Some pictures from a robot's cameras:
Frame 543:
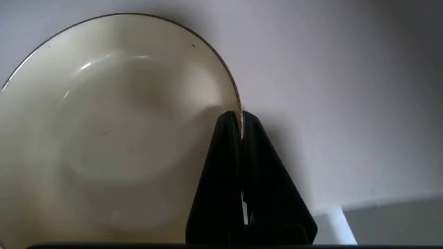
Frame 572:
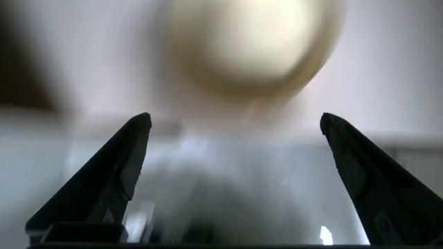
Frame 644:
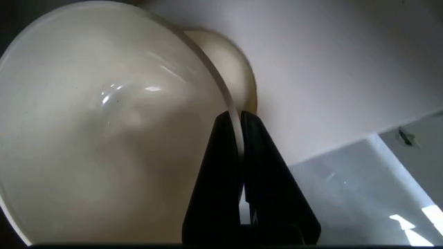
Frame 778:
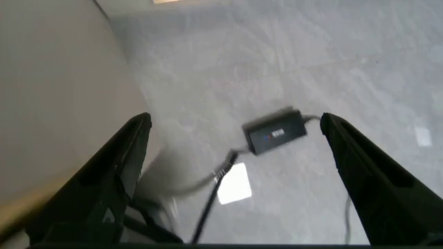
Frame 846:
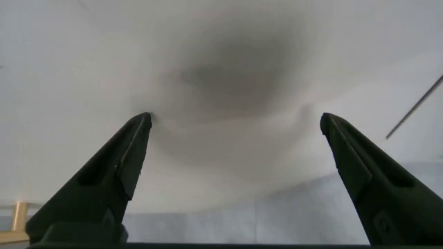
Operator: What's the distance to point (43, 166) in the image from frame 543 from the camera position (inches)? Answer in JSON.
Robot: {"result_in": 6.0}
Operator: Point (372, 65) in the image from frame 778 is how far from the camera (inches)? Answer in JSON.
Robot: {"result_in": 35.8}
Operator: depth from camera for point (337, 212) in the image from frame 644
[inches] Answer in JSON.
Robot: {"result_in": 21.1}
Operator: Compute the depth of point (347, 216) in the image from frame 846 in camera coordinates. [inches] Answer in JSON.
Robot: {"result_in": 23.1}
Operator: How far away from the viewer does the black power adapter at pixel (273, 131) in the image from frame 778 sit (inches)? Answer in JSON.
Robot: {"result_in": 30.6}
